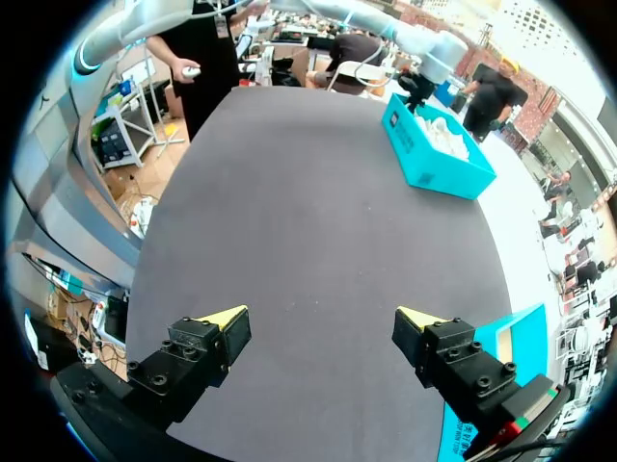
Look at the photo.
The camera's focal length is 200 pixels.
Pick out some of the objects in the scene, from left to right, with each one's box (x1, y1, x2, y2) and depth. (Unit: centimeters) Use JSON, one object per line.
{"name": "white folding chair", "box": [327, 61, 386, 91], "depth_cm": 129.8}
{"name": "turquoise plastic bin", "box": [382, 94, 496, 200], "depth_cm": 45.5}
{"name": "white plastic bag", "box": [416, 116, 469, 162], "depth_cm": 57.5}

